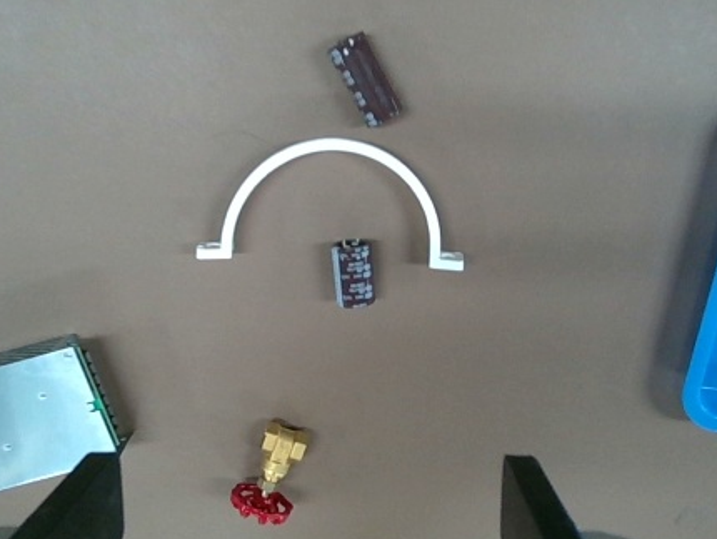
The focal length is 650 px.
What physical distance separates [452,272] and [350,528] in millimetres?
246

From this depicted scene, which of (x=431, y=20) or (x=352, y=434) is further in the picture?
(x=352, y=434)

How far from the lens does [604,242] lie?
509 mm

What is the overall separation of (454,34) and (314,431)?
33.3 centimetres

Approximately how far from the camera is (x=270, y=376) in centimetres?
52.8

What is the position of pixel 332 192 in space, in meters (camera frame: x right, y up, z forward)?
(-0.020, 0.058, 0.488)

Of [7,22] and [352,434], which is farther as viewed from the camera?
[352,434]

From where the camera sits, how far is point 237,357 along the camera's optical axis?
522mm

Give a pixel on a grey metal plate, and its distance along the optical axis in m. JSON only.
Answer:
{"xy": [14, 414], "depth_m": 0.487}

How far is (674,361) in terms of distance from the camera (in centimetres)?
54.1

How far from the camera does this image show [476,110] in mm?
475

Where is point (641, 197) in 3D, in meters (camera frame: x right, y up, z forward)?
(0.219, 0.056, 0.500)

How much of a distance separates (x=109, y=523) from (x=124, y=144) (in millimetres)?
375

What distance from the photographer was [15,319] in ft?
1.654

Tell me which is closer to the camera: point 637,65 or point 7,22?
point 7,22

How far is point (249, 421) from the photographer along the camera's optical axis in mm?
539

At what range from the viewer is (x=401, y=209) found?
0.494 meters

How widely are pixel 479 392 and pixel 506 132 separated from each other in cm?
21.3
